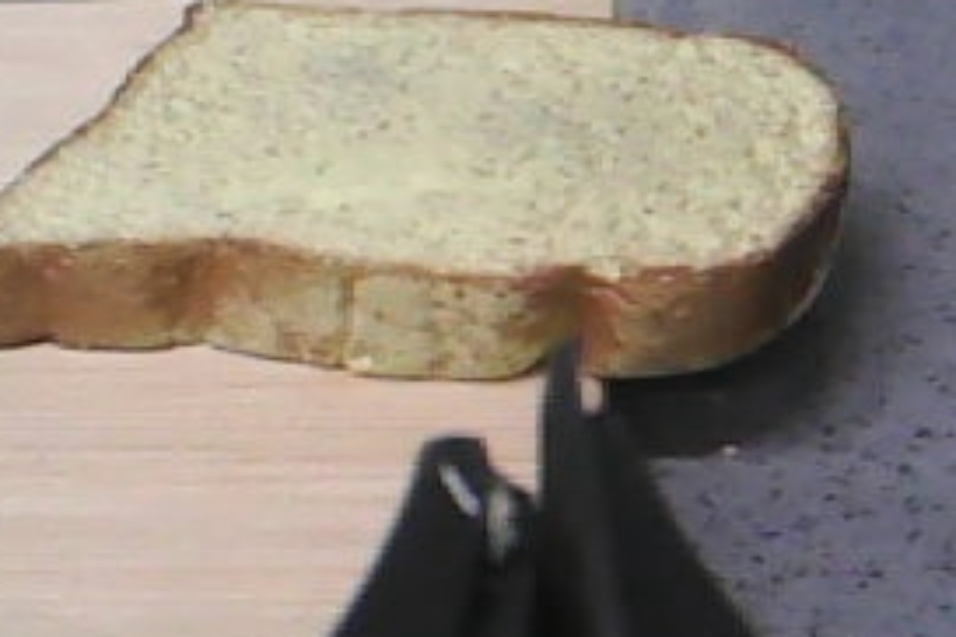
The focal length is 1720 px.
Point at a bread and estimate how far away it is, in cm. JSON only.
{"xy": [449, 197], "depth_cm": 29.0}
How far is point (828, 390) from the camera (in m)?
0.292
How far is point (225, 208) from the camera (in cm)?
29.1
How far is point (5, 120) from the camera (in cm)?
37.3
